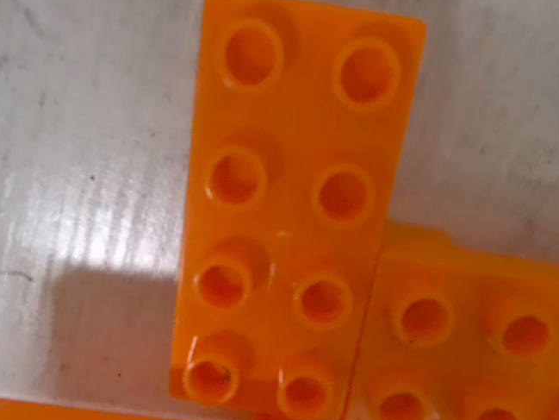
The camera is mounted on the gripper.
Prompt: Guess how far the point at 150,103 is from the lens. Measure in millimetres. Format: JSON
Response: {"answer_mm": 110}

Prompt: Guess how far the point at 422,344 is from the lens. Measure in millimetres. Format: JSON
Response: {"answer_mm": 94}

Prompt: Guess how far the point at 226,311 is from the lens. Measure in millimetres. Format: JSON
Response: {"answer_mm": 92}

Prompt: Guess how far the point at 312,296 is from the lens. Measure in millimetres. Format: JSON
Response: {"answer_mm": 94}

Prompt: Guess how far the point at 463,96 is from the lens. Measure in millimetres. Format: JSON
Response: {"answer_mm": 111}

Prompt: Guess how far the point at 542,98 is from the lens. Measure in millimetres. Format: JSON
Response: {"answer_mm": 111}

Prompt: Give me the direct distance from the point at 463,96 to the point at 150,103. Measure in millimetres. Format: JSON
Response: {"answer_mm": 57}

